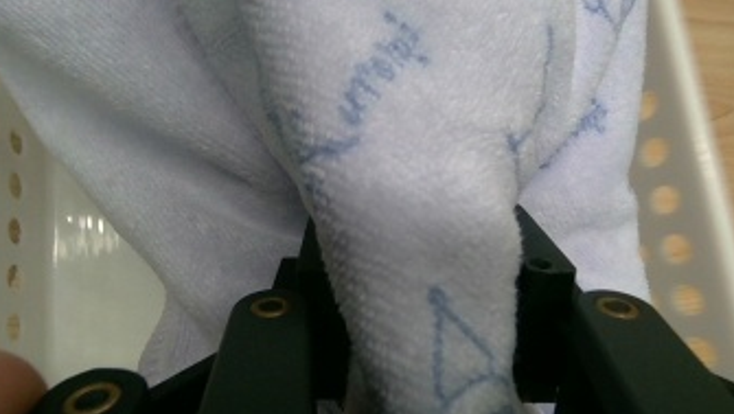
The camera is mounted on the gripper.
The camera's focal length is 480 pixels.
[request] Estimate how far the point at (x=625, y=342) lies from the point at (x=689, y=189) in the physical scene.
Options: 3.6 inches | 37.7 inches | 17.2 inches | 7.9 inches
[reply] 3.6 inches
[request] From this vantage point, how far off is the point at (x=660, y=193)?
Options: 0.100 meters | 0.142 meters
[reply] 0.142 meters
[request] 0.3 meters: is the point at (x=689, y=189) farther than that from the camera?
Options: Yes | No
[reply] No
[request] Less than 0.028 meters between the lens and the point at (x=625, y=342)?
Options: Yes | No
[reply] No
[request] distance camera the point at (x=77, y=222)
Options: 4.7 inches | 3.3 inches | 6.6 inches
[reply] 6.6 inches
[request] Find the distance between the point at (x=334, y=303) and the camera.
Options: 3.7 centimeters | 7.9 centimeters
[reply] 7.9 centimeters
